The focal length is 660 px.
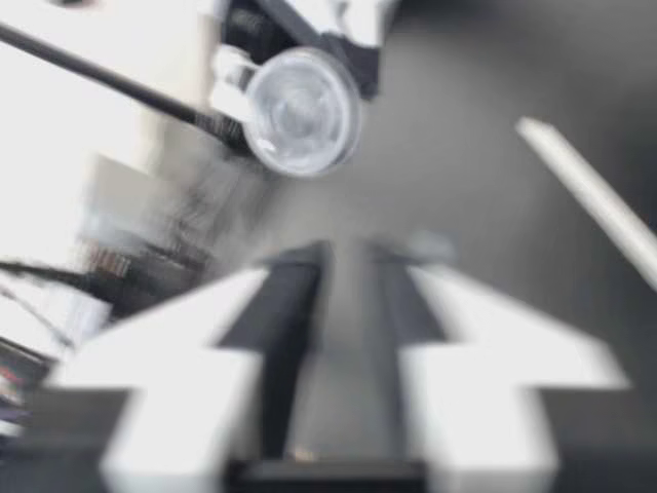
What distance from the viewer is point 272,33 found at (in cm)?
33.0

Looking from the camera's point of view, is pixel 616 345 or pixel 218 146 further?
pixel 218 146

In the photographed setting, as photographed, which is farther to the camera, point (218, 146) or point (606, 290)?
point (218, 146)

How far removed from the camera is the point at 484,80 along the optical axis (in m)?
0.436

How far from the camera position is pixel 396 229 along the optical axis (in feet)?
1.567

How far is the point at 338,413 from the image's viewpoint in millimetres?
469

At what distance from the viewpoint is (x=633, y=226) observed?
11.44 inches

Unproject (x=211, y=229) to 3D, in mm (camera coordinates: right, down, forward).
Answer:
(-164, -39, 950)

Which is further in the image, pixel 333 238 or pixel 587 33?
pixel 333 238

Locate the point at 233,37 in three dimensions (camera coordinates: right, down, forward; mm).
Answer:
(-46, -110, 328)

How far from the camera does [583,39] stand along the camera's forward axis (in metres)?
0.361

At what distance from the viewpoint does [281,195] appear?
2.392ft

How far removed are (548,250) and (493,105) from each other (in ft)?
0.410

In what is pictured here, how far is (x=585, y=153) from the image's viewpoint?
33.0 cm

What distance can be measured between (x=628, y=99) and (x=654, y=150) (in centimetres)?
3.7

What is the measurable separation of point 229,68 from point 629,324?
217mm

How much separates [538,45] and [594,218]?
13.7 cm
